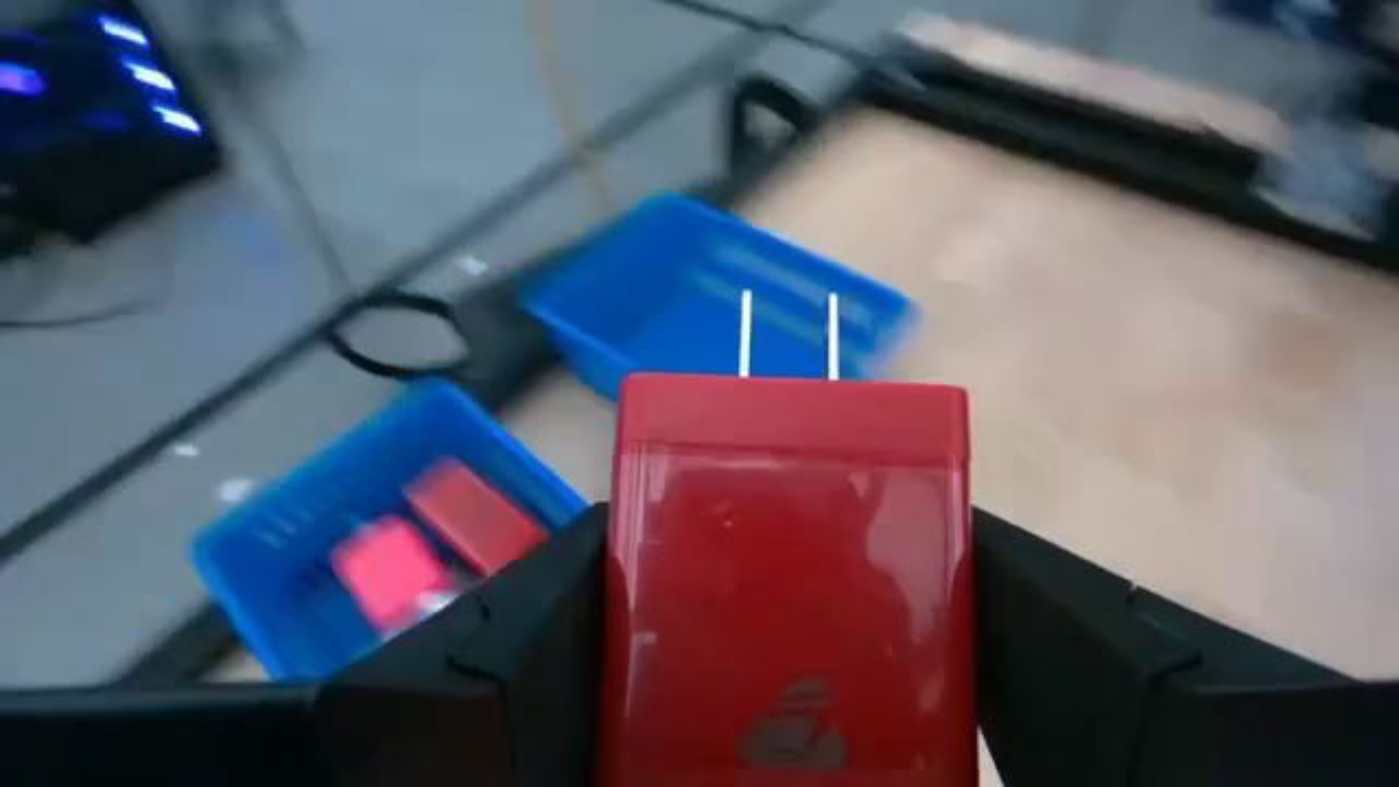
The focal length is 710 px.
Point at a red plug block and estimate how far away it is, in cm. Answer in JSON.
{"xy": [790, 641], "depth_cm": 8.1}
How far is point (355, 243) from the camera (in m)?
1.79
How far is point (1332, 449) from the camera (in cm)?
34.3
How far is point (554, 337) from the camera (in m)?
0.34
